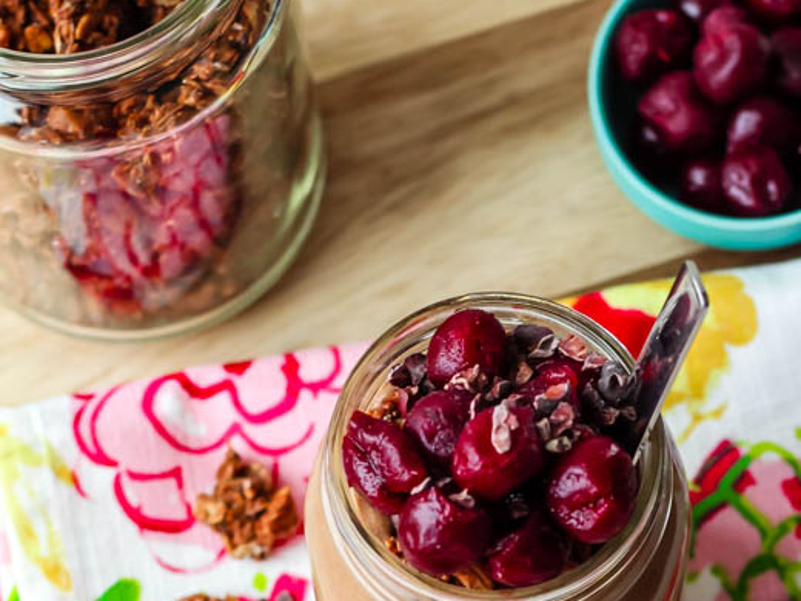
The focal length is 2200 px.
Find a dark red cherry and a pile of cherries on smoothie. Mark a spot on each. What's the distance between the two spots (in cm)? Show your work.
Dark red cherry: at (593, 490), depth ≈ 44.0 cm
Pile of cherries on smoothie: at (496, 452), depth ≈ 43.6 cm
Difference across the image ≈ 2.1 cm
Depth difference = 44.0 - 43.6 = 0.4 cm
Total distance = sqrt(difference across the image^2 + depth difference^2) = sqrt(2.1^2 + 0.4^2) = 2.1 cm
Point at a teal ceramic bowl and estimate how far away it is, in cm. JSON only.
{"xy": [724, 227], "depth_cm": 61.6}
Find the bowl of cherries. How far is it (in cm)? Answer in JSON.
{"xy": [749, 91], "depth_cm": 62.6}
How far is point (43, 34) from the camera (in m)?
0.538
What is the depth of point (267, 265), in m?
0.626
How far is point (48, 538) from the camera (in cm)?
59.8
